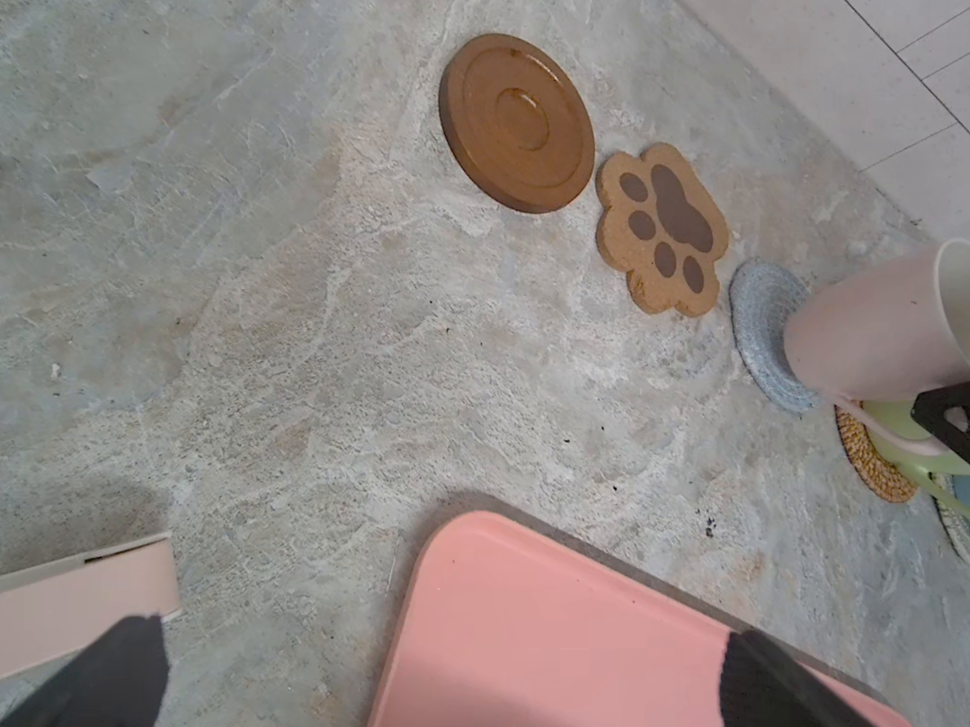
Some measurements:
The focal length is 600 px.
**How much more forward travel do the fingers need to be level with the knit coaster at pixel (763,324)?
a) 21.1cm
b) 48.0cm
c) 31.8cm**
c

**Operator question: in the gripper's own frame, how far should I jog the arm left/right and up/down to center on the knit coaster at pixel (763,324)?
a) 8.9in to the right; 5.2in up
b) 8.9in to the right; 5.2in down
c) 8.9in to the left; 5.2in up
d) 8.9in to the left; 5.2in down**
b

